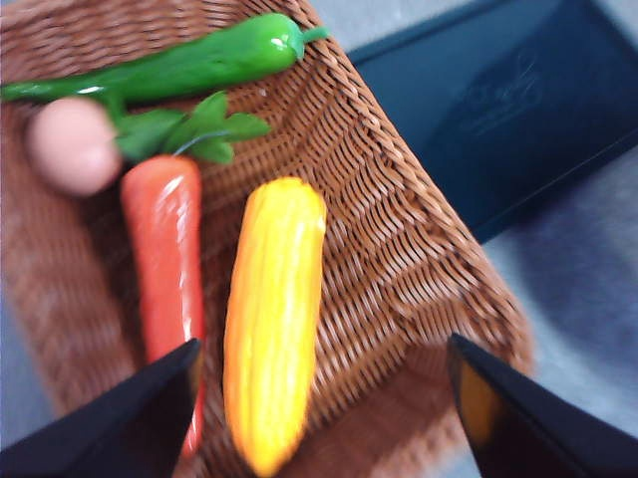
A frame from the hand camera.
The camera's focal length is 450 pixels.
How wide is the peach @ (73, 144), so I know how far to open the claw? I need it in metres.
It's about 0.045 m across.

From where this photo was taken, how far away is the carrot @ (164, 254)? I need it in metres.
The depth is 0.224 m.

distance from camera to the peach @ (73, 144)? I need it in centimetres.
It's 23.2 cm away.

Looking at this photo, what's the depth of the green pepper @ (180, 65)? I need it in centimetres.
About 25.7 cm from the camera.

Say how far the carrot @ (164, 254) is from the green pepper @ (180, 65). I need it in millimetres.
Roughly 111 mm in a straight line.

